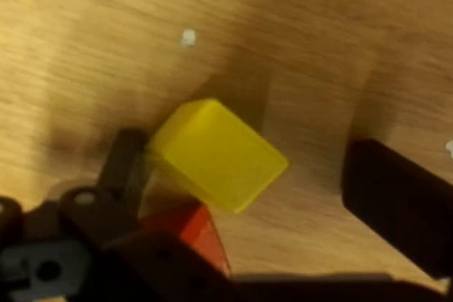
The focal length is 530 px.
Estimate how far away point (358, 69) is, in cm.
14.7
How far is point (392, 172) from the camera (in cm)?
14.1
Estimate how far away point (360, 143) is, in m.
0.15
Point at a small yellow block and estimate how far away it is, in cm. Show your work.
Location: (213, 155)
Edge pixels: (169, 119), (258, 192)
Apparent size = sqrt((258 - 169)^2 + (192 - 119)^2) = 115 px
True size: about 3.1 cm
Distance from the camera = focal length * true size / apparent size = 530 * 3.1 / 115 = 14.3 cm
